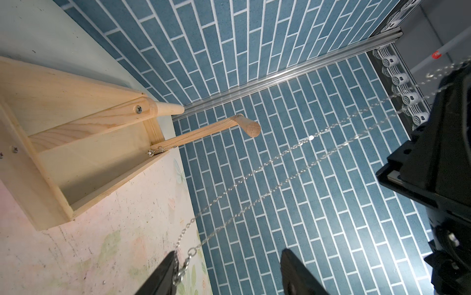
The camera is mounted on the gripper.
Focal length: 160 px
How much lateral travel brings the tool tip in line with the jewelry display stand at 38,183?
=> The off-center distance of the jewelry display stand at 38,183 from the gripper centerline is 18 cm left.
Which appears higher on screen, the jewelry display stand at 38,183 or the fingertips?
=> The jewelry display stand at 38,183 is higher in the 2D image.
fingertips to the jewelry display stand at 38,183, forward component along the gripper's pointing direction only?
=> The approach depth from the fingertips to the jewelry display stand at 38,183 is about 6 cm.
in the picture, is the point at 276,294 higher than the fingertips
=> No.
